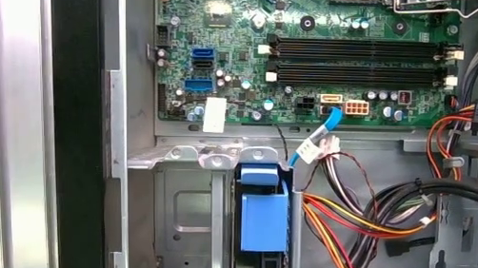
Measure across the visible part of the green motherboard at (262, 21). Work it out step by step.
True size ≈ 24.3 cm
Edges: (156, 20), (458, 25)
Size in pixels = √((458 - 156)² + (25 - 20)²) = 302 px
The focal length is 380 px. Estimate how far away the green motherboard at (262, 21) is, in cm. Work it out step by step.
Depth = focal length · true size / size in pixels = 380 · 24.3 / 302 = 30.6 cm
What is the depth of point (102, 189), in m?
0.15
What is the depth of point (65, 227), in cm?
15.1
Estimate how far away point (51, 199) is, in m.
0.33
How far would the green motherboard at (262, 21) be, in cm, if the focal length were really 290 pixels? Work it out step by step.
Depth = focal length · true size / size in pixels = 290 · 24.3 / 302 = 23.3 cm
